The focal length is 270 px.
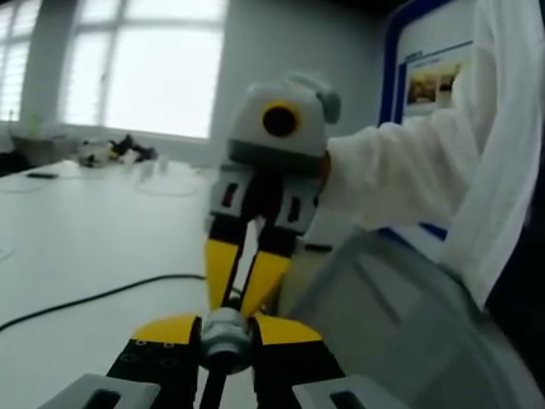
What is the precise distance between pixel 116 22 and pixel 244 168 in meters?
2.876

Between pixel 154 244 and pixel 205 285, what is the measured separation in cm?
20.8

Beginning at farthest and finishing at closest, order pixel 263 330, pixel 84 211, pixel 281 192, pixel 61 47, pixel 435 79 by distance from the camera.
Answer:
1. pixel 61 47
2. pixel 435 79
3. pixel 84 211
4. pixel 281 192
5. pixel 263 330

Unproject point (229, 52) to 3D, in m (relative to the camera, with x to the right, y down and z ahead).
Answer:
(-0.343, -1.374, 2.139)

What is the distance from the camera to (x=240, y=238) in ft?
0.558

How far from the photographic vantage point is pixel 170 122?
7.472 feet

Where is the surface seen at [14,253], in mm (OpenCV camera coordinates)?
(-556, 118, 380)

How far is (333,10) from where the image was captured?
82.88 inches

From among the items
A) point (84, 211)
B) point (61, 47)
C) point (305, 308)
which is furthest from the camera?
point (61, 47)

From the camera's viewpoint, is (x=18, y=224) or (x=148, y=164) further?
(x=148, y=164)

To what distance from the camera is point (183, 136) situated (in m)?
2.324

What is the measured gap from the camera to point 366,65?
228.2 centimetres

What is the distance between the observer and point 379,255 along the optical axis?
0.339 m

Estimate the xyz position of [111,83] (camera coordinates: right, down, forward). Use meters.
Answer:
(-1.520, -1.193, 2.072)

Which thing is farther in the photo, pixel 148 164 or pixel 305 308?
pixel 148 164

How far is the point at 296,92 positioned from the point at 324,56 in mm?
2473

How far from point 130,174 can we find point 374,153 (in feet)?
4.399

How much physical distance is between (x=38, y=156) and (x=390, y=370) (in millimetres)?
2699

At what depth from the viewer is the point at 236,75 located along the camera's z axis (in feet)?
7.239

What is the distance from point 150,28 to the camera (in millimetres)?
1978

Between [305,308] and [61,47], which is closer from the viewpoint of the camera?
[305,308]

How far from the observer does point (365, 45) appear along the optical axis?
2227 millimetres

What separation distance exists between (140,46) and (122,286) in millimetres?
2489
